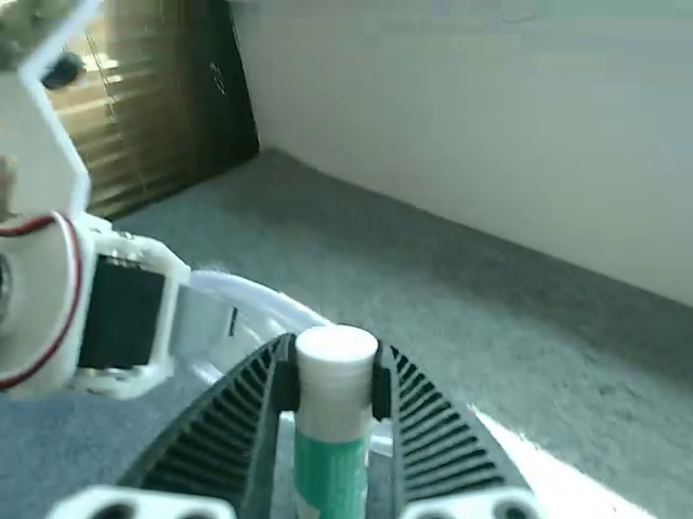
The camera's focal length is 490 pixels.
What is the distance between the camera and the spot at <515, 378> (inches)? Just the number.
15.8
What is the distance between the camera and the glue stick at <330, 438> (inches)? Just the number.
4.8
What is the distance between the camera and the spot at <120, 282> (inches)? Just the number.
6.1
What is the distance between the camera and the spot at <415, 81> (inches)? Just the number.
21.3
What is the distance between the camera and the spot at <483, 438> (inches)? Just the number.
3.5
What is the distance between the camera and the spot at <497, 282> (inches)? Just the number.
19.8
